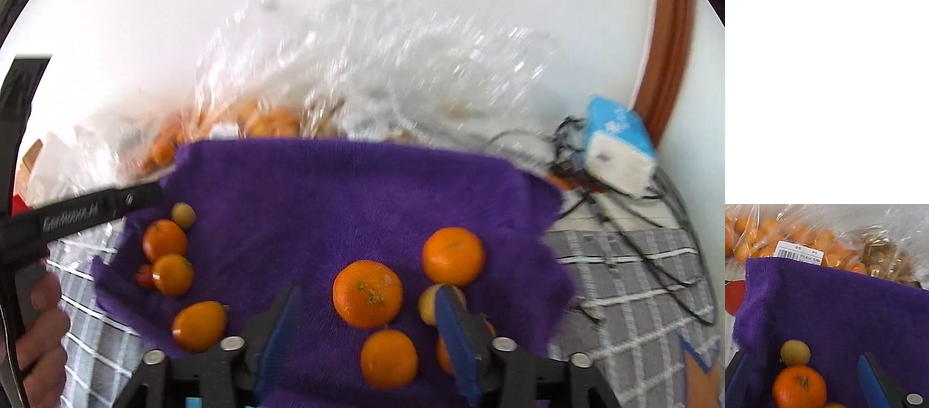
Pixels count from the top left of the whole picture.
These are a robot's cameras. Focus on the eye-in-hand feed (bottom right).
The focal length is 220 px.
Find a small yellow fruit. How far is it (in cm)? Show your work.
Location: (796, 353)
Opposite edges: (780, 353), (810, 351)
Size in pixels = √((810 − 780)² + (353 − 351)²) = 30 px
Real size ≈ 2.6 cm
Distance from the camera = focal length × real size / size in pixels = 220 × 2.6 / 30 = 19.1 cm
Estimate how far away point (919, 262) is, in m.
0.25
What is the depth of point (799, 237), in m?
0.26
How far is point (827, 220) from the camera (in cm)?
26.4
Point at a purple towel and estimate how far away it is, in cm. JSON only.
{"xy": [879, 316], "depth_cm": 23.7}
